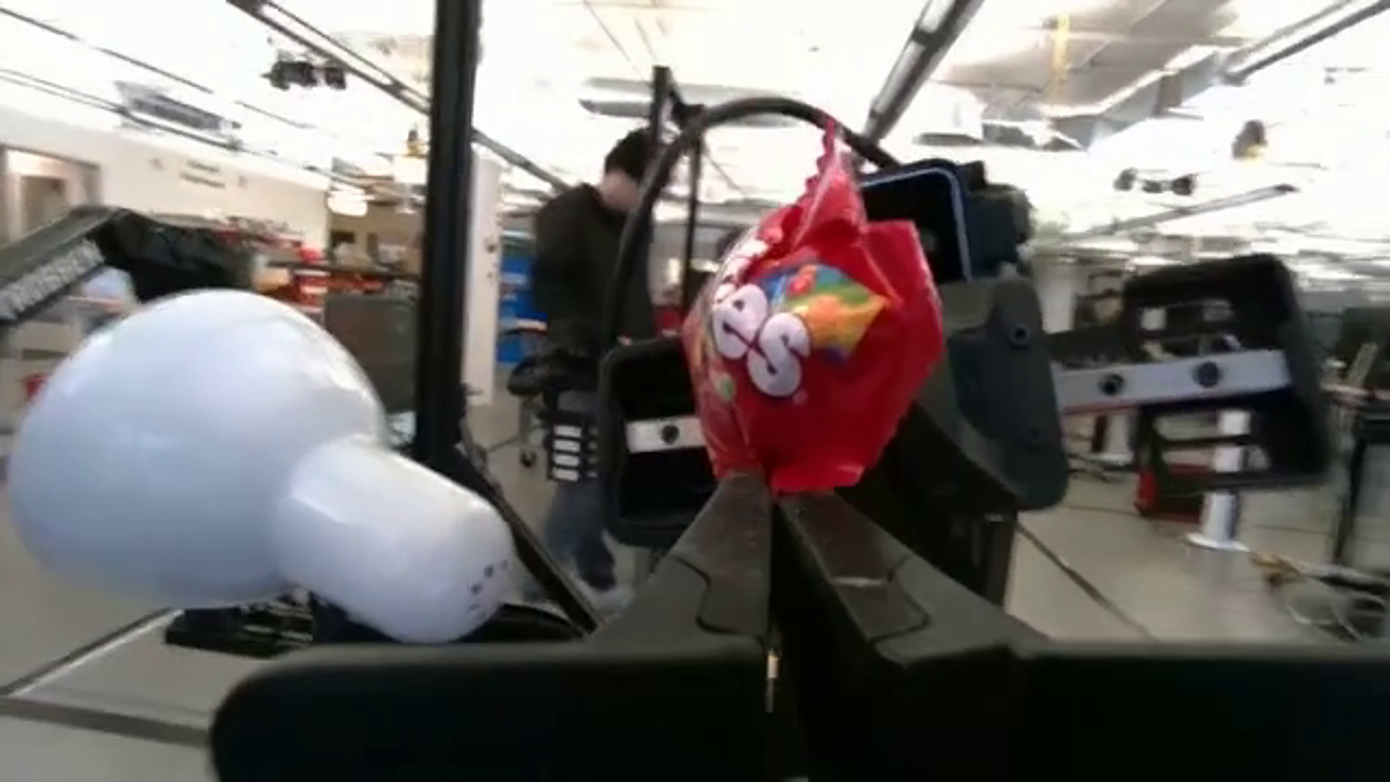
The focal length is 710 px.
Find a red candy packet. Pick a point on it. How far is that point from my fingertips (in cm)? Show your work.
Where the fingertips would meet: pixel (762, 504), depth: about 10.9 cm
Red candy packet: pixel (813, 339), depth: about 10.0 cm
Ahead = object depth - fingertip depth = 10.0 - 10.9 = -0.9 cm
Right of the fingertips: about 0.6 cm
Down from the fingertips: about -2.5 cm
Distance = sqrt(ahead^2 + right^2 + down^2) = sqrt((-0.9)^2 + 0.6^2 + (-2.5)^2) = 2.7 cm
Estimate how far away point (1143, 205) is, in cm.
487.3
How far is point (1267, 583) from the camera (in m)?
3.708
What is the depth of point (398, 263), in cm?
499.9
